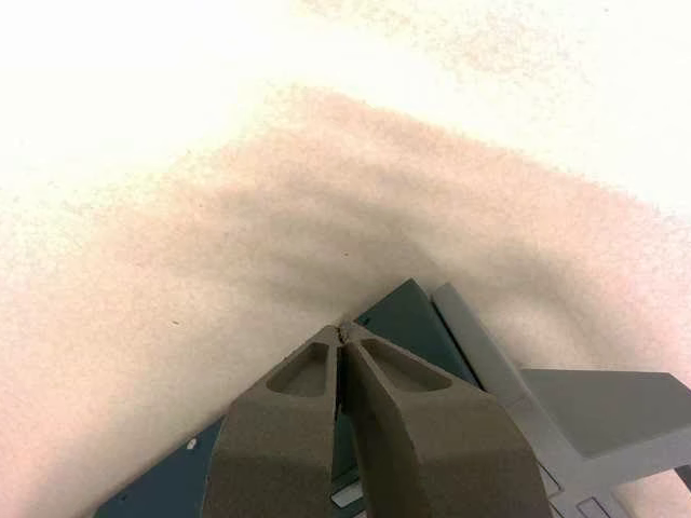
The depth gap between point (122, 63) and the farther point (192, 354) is 4.6 centimeters.
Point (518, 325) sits 20.9 centimeters from the camera.
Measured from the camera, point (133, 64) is 15.8 centimeters away.
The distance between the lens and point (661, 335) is 21.6 centimeters.
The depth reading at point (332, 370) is 10.0 centimeters.
